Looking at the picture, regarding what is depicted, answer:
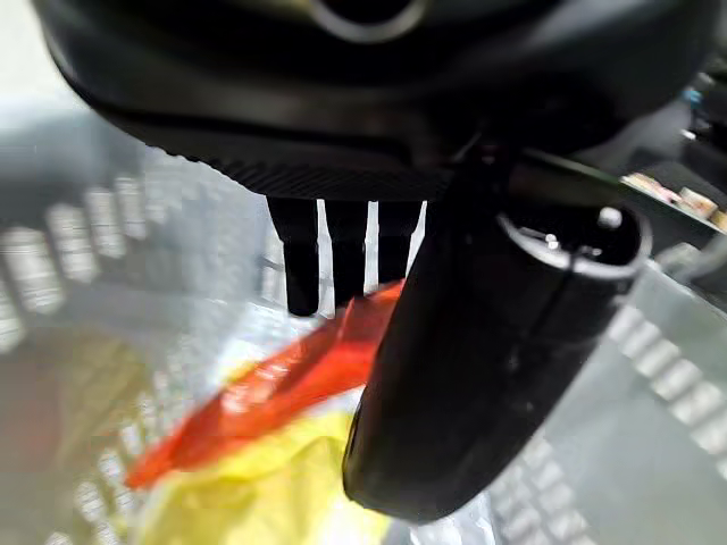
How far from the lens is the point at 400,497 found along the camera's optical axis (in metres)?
0.09

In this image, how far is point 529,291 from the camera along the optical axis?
55mm

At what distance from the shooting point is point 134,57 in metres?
0.04

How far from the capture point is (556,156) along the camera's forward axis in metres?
0.05

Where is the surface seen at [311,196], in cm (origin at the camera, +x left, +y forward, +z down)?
(1.7, 8.6, -2.3)

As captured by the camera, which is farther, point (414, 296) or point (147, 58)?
point (414, 296)

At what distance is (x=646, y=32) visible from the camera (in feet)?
0.13

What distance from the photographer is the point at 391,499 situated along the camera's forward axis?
92mm

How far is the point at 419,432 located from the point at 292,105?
69 millimetres

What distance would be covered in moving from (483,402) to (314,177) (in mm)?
56

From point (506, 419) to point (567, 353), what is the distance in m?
0.02

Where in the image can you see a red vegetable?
(260,399)

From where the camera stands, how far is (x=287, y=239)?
0.14 m

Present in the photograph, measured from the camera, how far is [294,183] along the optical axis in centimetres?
7.5

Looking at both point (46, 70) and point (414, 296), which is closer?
point (414, 296)

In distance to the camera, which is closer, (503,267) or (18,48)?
(503,267)

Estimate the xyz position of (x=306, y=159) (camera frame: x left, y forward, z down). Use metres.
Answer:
(0.013, 0.061, -0.023)

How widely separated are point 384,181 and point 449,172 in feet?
0.05
